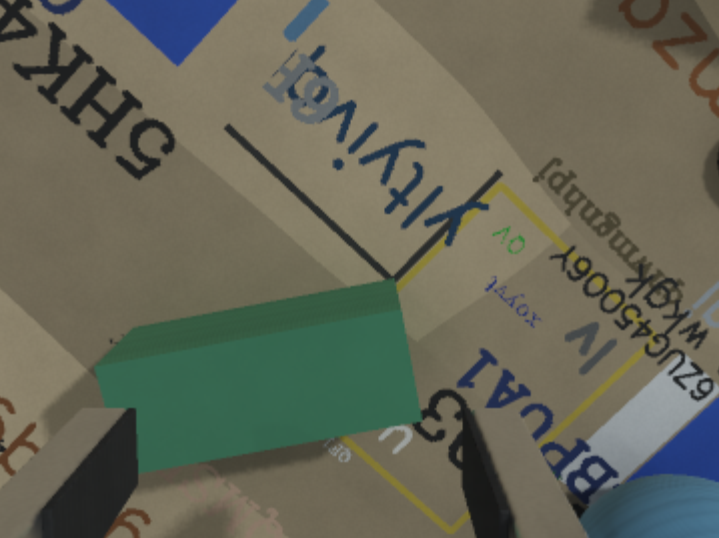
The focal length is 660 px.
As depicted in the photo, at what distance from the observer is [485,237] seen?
0.523 ft

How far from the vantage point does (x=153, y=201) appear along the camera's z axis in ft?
0.514

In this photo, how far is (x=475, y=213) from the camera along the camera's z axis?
158 mm

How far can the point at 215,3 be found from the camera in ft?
0.478

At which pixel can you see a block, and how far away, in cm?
(265, 377), 14.1 cm

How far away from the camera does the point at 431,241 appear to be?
6.28 inches

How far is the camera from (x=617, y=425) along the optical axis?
17.2 cm

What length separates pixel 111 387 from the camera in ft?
0.464
